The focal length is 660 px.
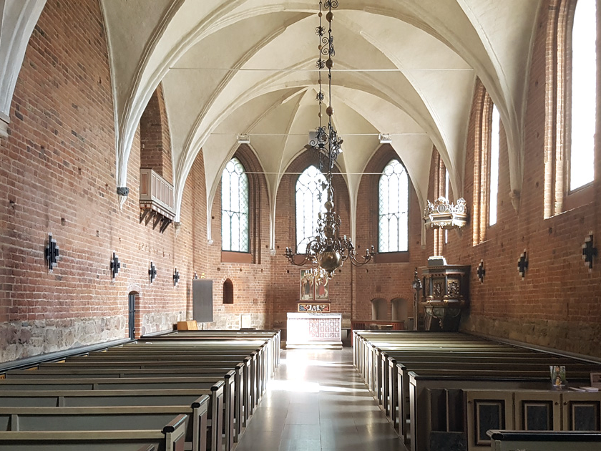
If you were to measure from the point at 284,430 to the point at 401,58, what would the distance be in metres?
10.0

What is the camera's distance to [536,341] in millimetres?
10319

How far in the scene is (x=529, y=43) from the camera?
36.3ft

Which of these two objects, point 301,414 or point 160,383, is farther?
point 301,414

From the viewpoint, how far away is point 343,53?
16.1 metres

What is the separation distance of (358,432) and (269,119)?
15822mm

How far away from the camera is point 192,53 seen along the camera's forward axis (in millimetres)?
14662

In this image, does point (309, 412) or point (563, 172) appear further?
point (563, 172)

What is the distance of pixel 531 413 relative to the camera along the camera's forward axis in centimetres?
506

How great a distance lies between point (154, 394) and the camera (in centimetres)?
429

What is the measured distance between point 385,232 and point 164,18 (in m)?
13.8

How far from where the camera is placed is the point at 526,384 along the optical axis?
18.3 feet

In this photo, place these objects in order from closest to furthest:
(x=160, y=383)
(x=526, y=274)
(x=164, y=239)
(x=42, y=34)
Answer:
(x=160, y=383) → (x=42, y=34) → (x=526, y=274) → (x=164, y=239)

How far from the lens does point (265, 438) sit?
6590 mm

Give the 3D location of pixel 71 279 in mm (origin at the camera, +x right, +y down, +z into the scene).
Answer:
(-3402, 805, 9859)

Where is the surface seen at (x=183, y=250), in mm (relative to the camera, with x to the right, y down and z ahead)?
(-3355, 729, 18923)

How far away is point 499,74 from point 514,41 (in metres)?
0.59

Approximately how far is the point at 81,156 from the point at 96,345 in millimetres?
2988

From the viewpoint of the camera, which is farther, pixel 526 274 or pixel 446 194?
pixel 446 194

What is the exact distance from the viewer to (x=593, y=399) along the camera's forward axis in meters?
5.03

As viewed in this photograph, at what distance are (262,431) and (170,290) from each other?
419 inches

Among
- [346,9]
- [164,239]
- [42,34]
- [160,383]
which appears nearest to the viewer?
[160,383]

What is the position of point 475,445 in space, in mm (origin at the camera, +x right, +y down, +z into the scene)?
(1383, 1739, 5149)
